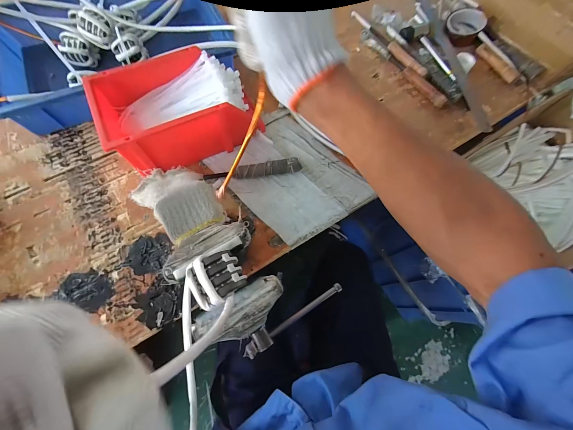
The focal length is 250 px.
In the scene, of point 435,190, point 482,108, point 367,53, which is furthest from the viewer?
point 367,53

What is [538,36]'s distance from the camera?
0.636 m

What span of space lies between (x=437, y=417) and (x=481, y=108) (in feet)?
2.000

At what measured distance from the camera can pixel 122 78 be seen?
16.70 inches

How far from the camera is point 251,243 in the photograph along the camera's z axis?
0.428 metres

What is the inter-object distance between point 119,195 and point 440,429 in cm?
54.7

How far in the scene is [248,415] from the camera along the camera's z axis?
16.60 inches

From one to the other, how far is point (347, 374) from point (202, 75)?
615 millimetres

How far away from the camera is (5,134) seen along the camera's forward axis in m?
0.489

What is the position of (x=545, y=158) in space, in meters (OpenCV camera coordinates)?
(0.705, -0.155, 0.667)

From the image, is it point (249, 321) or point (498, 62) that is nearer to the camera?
point (249, 321)

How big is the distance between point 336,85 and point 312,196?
289 mm

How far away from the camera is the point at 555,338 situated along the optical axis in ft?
0.560

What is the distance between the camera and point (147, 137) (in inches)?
14.41

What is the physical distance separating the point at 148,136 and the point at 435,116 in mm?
595

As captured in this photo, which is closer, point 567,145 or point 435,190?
point 435,190

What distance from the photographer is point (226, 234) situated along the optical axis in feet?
0.983

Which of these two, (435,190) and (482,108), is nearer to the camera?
(435,190)

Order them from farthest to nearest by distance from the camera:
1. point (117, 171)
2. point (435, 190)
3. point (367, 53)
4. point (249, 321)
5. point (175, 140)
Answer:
point (367, 53) > point (117, 171) > point (175, 140) > point (249, 321) > point (435, 190)

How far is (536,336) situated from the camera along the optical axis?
0.178 metres

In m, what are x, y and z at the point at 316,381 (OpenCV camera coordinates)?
(0.056, 0.308, 0.455)

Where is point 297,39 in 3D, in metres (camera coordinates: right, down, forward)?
(0.007, -0.116, 0.163)

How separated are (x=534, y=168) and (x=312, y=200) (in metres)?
0.694
